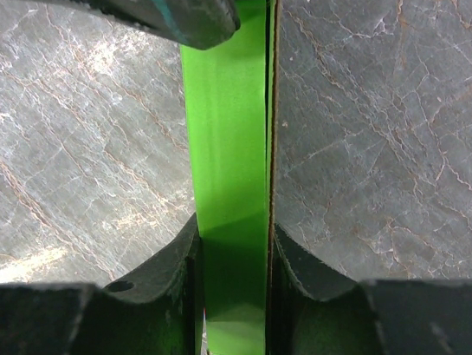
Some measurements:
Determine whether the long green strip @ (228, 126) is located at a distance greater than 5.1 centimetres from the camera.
Yes

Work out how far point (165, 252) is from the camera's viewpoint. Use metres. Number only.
0.100

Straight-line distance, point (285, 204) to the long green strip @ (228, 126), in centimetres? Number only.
11.2

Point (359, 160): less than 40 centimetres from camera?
Yes

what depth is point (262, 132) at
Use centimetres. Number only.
9.2

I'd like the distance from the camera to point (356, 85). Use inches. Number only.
7.0

